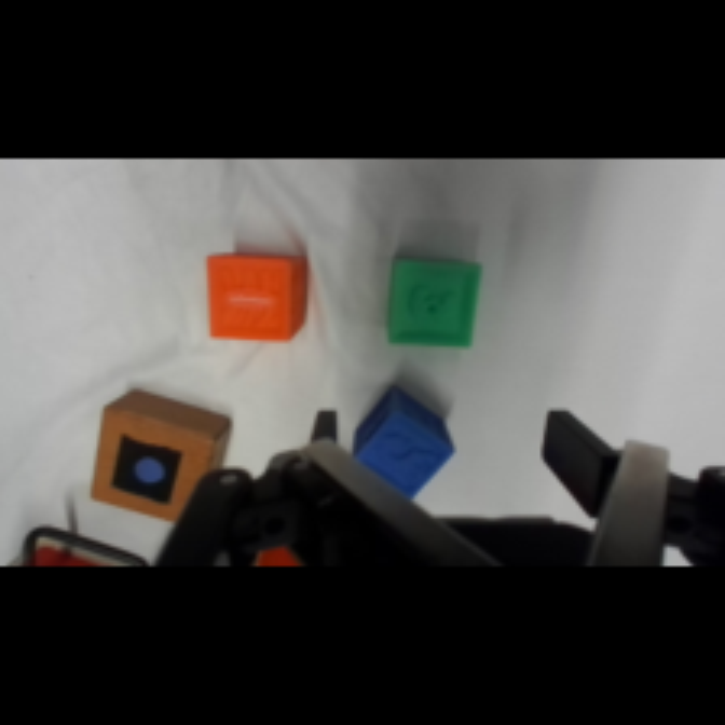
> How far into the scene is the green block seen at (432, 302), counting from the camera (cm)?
Around 25.8 centimetres.
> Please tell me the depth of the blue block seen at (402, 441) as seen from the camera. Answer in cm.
Around 28.4 centimetres.
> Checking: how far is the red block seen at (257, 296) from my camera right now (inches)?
Around 10.1 inches.
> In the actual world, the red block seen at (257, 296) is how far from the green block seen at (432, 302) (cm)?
Around 11.5 centimetres.
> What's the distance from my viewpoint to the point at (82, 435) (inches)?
Around 13.6 inches.
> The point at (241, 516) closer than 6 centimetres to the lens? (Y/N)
N.
